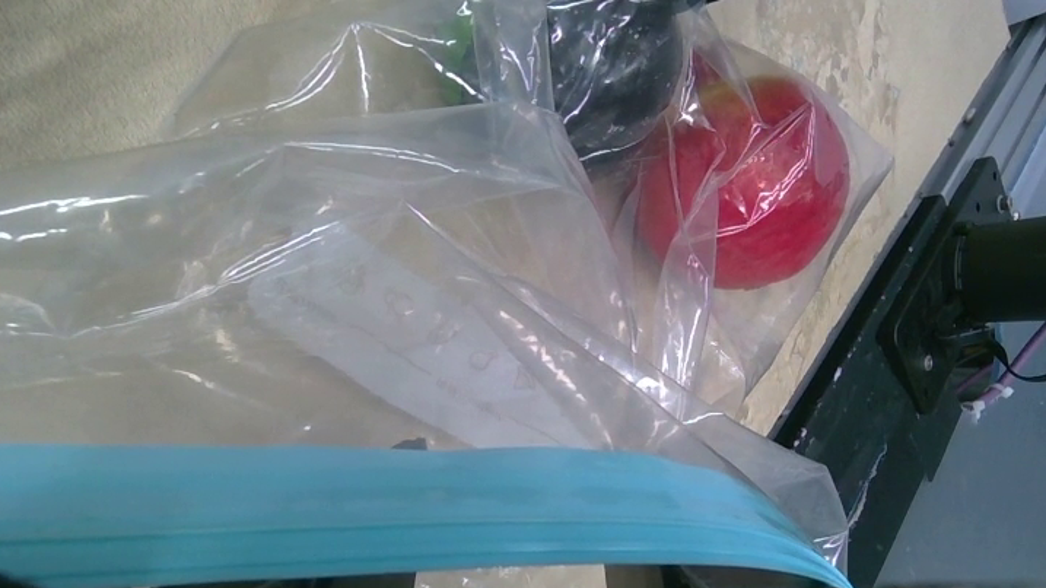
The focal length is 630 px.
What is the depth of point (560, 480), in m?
0.09
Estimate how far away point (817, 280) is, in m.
0.33
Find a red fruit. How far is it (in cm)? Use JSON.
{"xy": [782, 197], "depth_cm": 20.4}
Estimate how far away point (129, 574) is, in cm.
7.2
